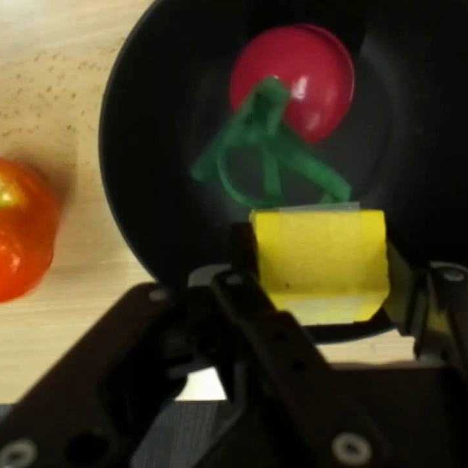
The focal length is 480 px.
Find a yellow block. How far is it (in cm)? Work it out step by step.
Pixel: (324, 263)
Edges: (258, 270), (389, 263)
Size in the image = sqrt((389 - 258)**2 + (270 - 263)**2) = 131 px
Physical size ~ 4.1 cm
Distance = focal length * physical size / size in the image = 480 * 4.1 / 131 = 15.0 cm
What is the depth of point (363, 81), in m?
0.237
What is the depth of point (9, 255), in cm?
24.3
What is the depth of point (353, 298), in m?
0.148
